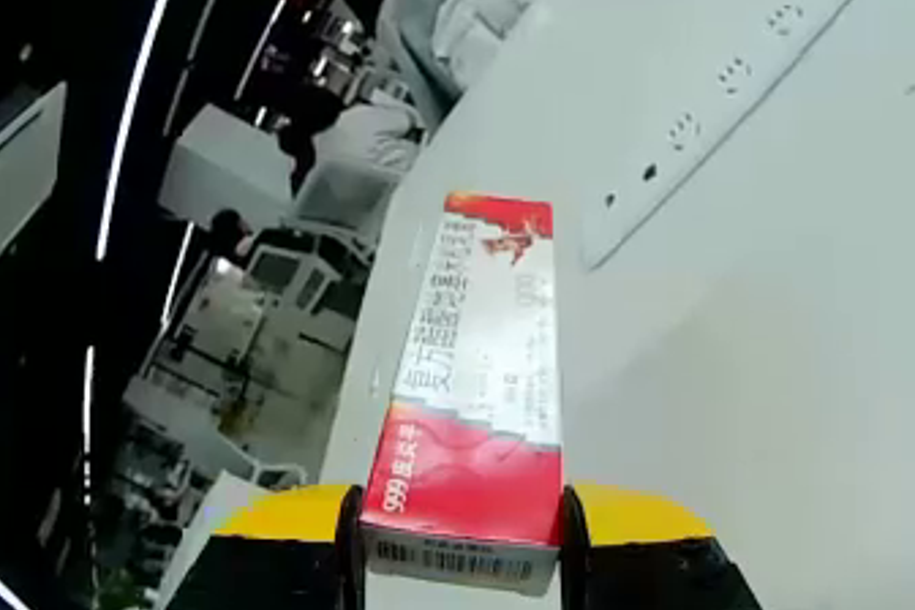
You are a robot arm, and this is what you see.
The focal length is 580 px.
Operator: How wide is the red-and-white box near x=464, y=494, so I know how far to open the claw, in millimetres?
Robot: 38 millimetres
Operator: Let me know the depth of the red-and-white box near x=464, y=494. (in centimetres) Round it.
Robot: 11 centimetres
